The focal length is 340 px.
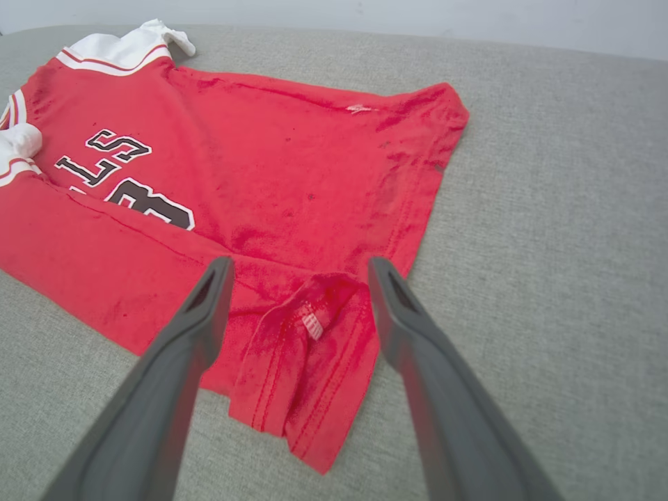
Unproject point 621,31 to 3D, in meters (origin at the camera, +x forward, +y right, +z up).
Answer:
(0.444, 0.362, 0.276)

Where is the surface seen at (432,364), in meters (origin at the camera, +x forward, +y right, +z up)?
(0.077, 0.021, -0.025)

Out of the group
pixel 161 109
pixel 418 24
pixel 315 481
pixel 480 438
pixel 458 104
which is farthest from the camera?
pixel 418 24

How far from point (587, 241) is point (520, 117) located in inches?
4.21

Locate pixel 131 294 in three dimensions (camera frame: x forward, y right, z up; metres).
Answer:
(0.196, -0.124, -0.027)

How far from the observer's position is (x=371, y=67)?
310 millimetres

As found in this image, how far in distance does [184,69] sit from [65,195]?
0.168 m

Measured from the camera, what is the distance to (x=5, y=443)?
6.88 inches

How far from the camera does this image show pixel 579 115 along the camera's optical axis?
260 millimetres

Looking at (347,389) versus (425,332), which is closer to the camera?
(425,332)

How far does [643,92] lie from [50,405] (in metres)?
0.466

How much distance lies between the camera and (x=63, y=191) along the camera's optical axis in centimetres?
23.8

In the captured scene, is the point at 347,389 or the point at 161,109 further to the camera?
the point at 161,109

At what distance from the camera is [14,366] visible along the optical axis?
192 mm

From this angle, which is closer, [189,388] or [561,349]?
[189,388]

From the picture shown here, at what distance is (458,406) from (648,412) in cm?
15.7

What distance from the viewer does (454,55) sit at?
1.036 ft

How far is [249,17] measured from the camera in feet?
1.865

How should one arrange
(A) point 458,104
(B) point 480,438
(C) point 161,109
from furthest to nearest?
(C) point 161,109 → (A) point 458,104 → (B) point 480,438

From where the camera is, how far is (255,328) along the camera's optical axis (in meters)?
0.179

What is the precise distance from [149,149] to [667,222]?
356 millimetres

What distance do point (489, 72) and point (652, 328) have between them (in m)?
0.223

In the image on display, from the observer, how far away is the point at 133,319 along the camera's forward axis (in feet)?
0.625
